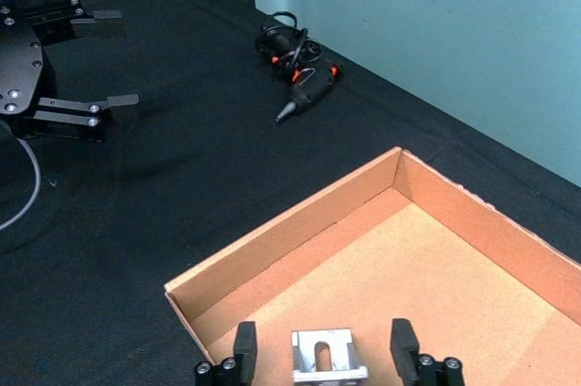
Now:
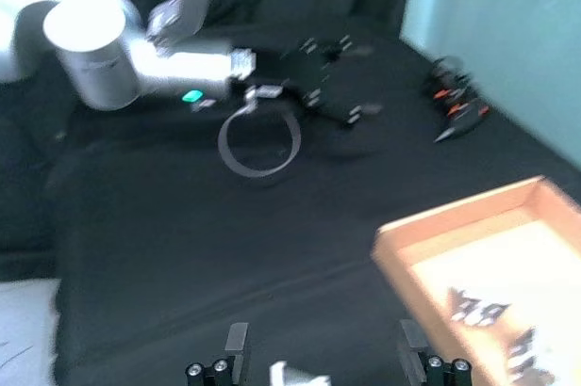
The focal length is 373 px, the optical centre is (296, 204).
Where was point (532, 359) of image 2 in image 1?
out of view
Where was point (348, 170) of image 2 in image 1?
[152, 190]
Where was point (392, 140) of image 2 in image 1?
[219, 132]
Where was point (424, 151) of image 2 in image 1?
[262, 138]
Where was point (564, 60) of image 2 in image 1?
out of view
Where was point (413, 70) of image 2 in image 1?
[251, 35]
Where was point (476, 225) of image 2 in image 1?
[331, 231]
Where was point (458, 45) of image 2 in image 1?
[320, 3]
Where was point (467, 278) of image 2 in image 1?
[319, 322]
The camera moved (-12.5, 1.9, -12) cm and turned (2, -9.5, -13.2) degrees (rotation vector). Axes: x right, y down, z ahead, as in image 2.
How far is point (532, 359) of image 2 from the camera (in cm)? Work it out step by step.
Match in image 1: out of view, so can't triangulate
Estimated depth: about 25.7 cm
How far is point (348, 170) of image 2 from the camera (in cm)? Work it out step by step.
Match in image 1: (152, 190)
Lens distortion: small
With the camera's turn undone = (152, 190) rotated by (-2, 9.5, 13.2) degrees = (224, 179)
Shift in x = 224 - 348 = -124 px
Pixels from centre = 224 - 296 = -72 px
Depth = (focal length * move right - pixels from centre * move ahead) / shift = (373 * (-12.5) - (-72) * (-12)) / (-124) = (-4662.5 - 864) / (-124) = -5526.5 / (-124) = 44.6 cm
